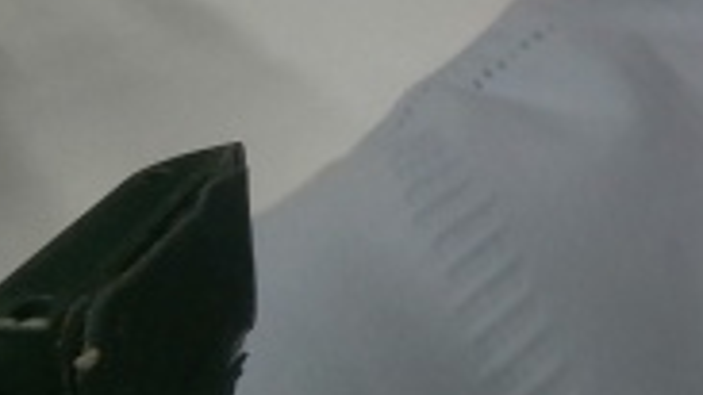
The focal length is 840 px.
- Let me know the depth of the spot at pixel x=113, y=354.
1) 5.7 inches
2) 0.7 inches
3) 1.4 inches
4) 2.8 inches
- 4
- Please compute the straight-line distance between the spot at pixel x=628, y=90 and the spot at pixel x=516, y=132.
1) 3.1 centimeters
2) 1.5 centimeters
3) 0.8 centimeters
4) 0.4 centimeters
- 1
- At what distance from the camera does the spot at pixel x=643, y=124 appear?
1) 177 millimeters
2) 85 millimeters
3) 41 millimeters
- 1
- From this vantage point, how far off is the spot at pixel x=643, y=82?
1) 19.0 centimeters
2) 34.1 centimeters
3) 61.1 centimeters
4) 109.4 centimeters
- 1
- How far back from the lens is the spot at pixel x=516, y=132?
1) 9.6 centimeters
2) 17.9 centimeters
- 2
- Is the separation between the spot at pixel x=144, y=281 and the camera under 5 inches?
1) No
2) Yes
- 2
